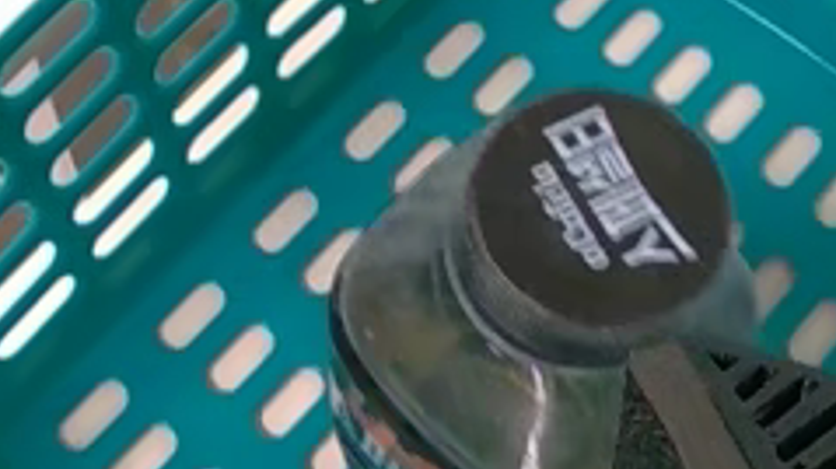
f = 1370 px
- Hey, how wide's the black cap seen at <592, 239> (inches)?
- 1.5 in.
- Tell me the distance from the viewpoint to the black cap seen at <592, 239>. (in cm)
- 19.6 cm.
